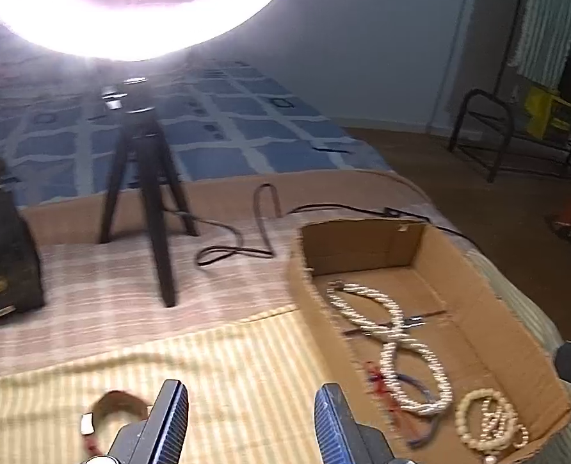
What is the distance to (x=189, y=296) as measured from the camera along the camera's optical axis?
0.363m

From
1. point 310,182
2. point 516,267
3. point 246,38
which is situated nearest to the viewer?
point 310,182

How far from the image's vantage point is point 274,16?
1505 millimetres

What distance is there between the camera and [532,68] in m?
1.582

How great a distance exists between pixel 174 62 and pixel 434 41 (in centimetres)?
146.6

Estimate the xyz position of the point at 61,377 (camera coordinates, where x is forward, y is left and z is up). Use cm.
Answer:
(25.6, 17.5, -10.9)

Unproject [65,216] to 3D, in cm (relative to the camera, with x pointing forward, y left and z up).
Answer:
(43.7, 27.0, 2.7)

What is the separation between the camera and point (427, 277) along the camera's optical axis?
1.379 ft

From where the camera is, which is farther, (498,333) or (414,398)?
(498,333)

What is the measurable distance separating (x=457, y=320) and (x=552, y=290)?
3.379 ft

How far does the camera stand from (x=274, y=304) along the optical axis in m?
0.370

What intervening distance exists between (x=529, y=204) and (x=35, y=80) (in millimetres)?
1976

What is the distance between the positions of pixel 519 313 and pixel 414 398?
8.31 inches

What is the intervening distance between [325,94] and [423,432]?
5.737ft

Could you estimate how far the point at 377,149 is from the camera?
1771 mm

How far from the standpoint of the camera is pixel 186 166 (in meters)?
0.615

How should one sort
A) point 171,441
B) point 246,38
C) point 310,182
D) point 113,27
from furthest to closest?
point 246,38
point 310,182
point 113,27
point 171,441

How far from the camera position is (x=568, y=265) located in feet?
4.122

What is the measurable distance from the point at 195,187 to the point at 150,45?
274 millimetres

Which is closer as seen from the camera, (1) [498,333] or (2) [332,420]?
(2) [332,420]

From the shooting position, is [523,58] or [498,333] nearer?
[498,333]

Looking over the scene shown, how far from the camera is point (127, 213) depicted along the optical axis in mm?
459

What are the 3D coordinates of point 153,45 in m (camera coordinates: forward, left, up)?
(0.270, 0.097, 0.148)
